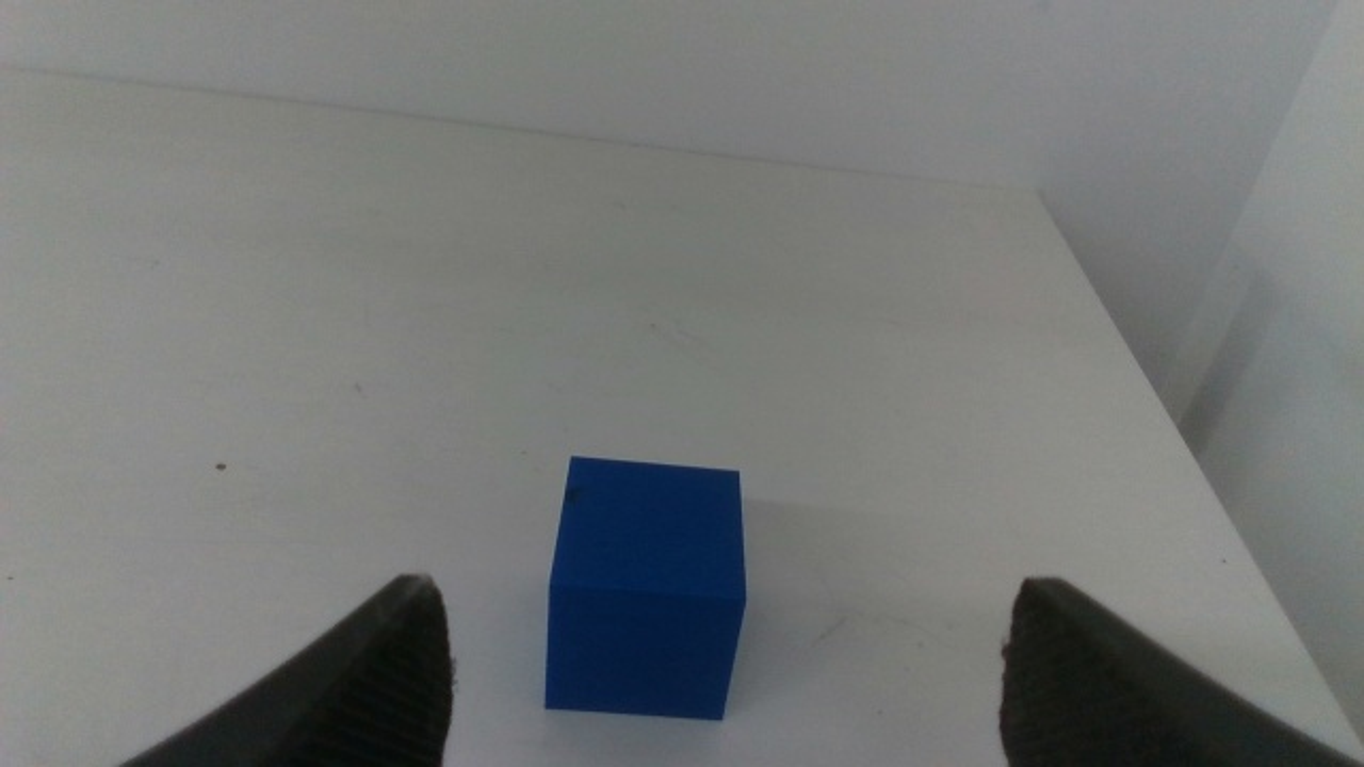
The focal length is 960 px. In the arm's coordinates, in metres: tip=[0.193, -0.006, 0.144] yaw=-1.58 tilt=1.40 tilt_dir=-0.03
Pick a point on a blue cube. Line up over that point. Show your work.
Blue cube: at (646, 586)
Where the gripper would land: below the image
Error right in the image ~ -0.008 m
Error up in the image ~ 0.094 m
Image right, in the arm's axes = (cos(yaw), sin(yaw)) = (cos(-1.58), sin(-1.58)) = (-0.009, -1.000)
Image up, in the arm's axes = (-sin(yaw), cos(yaw)) = (1.000, -0.009)
Move = error right * image right + error up * image up = -0.008 * (-0.009, -1.000) + 0.094 * (1.000, -0.009) = (0.094, 0.007) m
Target = tip + move = (0.193, -0.006) + (0.094, 0.007) = (0.287, 0.001) m
Distance to move = sqrt(0.094**2 + 0.007**2) = 0.094 m
Already lined up (within 0.02 m)? 0.094 >= 0.02, so no
